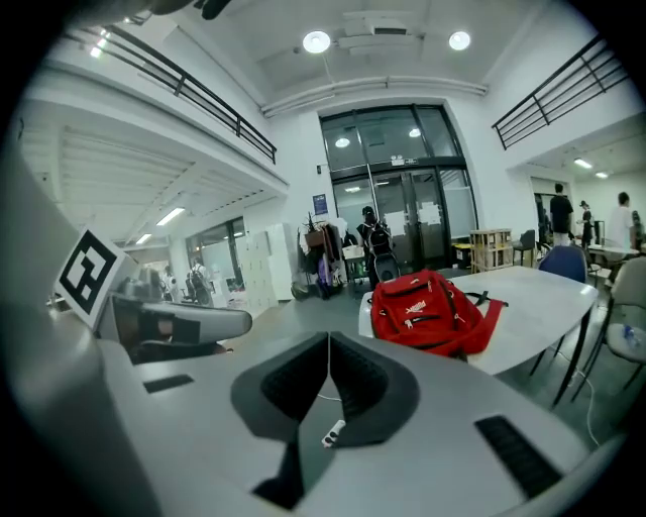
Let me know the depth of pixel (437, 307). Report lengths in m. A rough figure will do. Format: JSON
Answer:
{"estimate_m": 0.44}
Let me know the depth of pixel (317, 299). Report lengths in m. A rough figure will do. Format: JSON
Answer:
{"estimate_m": 2.82}
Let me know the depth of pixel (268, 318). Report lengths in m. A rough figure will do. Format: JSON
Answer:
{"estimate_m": 2.45}
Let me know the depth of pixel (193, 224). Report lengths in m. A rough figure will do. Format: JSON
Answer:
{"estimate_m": 3.98}
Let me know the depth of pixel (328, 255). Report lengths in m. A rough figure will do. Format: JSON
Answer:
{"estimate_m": 2.80}
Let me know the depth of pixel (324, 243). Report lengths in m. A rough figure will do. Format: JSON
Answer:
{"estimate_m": 2.73}
